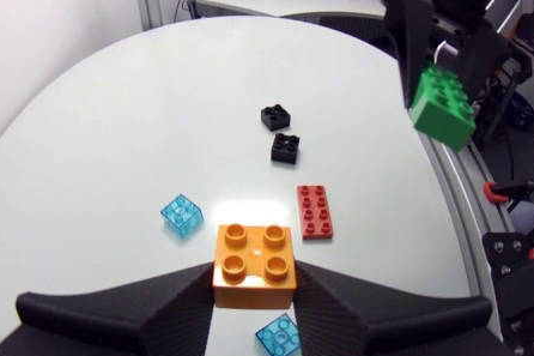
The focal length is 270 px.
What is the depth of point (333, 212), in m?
0.29
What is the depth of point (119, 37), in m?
0.88
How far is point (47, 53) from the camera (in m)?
0.54
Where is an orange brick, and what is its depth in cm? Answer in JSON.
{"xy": [255, 264], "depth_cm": 10.5}
